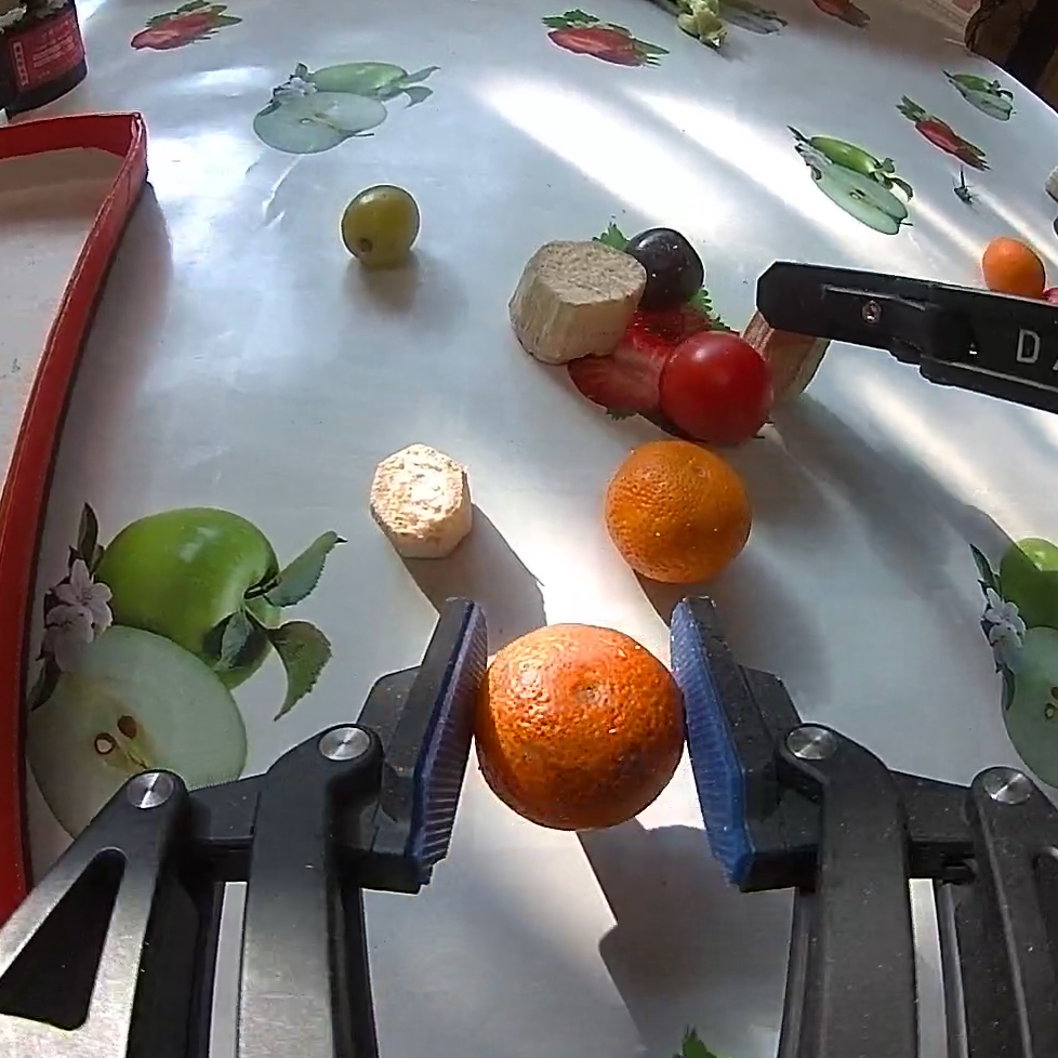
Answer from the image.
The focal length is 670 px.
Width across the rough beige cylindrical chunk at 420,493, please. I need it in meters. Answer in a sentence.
The width across the rough beige cylindrical chunk at 420,493 works out to 0.023 m.
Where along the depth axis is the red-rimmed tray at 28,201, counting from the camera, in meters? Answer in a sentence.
The image puts the red-rimmed tray at 28,201 at a depth of 0.194 m.
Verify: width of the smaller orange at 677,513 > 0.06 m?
no
